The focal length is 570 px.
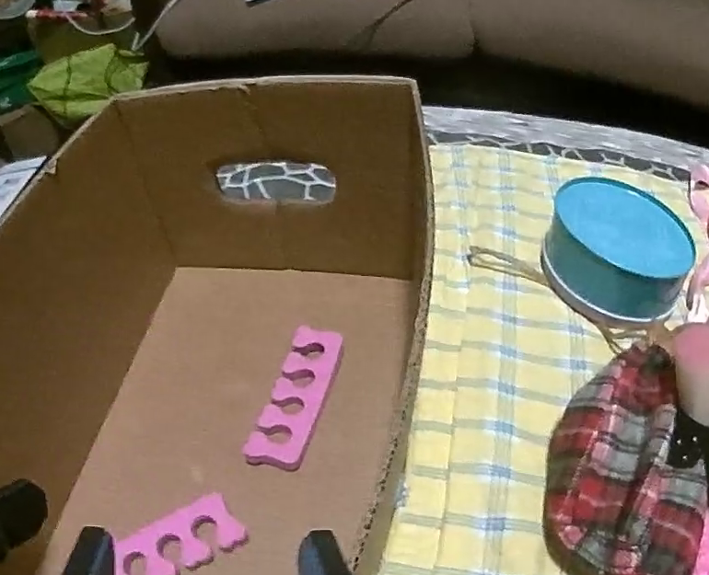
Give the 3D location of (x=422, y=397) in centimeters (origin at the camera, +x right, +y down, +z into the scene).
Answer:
(4.1, 6.4, 33.3)

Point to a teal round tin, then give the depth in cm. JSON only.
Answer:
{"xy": [616, 259], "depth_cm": 34.7}

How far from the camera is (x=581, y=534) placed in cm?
24.1

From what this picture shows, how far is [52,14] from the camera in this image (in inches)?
43.74

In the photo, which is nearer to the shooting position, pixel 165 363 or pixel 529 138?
pixel 165 363

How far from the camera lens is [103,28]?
3.710ft

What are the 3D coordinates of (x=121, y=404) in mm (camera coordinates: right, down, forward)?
(-150, 74, 339)

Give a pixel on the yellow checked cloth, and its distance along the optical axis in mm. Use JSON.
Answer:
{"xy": [487, 356], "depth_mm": 351}

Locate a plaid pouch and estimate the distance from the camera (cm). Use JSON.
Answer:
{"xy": [625, 476], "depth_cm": 25.3}

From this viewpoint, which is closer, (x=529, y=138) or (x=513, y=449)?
(x=513, y=449)

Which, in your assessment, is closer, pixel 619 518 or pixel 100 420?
pixel 619 518

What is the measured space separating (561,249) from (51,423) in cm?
34.2

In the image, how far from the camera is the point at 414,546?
0.266m

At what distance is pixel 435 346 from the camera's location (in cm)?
35.9

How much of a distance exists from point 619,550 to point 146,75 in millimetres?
1325

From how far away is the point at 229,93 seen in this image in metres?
0.320

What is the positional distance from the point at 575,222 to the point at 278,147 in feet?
0.667

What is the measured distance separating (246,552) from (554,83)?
0.982 meters

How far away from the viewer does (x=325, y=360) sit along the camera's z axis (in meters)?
0.345

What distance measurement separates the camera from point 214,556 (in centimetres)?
26.3
